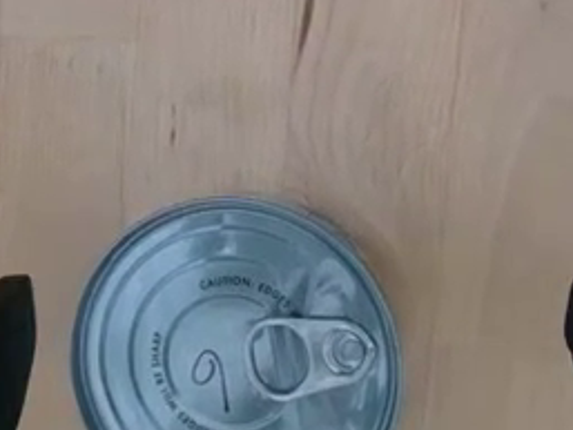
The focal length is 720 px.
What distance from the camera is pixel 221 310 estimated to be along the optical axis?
7.01 inches

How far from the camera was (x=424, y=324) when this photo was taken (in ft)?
0.68

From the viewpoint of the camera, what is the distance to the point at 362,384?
0.18 m

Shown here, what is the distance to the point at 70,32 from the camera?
223 mm

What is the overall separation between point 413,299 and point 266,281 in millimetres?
51

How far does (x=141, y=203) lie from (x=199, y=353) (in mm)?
61

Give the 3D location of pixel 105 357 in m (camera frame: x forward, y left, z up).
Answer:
(0.179, 0.046, -0.036)

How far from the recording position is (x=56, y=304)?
0.22 metres

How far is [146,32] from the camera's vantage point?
0.22 meters

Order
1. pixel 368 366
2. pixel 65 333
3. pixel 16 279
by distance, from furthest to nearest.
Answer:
pixel 65 333 > pixel 368 366 > pixel 16 279

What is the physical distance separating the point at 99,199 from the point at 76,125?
2.4cm

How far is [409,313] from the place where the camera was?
0.21m

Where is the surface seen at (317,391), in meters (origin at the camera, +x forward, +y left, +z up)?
(0.179, -0.007, -0.043)

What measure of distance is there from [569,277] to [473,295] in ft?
0.09

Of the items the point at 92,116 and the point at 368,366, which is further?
the point at 92,116

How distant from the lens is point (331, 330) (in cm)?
17.9

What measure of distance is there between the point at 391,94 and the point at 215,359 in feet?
0.30

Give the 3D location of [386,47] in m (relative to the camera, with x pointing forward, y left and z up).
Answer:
(0.214, -0.029, 0.049)

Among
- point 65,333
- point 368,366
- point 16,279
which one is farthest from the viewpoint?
point 65,333

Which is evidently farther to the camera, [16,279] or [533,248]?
[533,248]

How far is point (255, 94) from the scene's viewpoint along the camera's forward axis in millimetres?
218

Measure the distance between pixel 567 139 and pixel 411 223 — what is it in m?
0.05
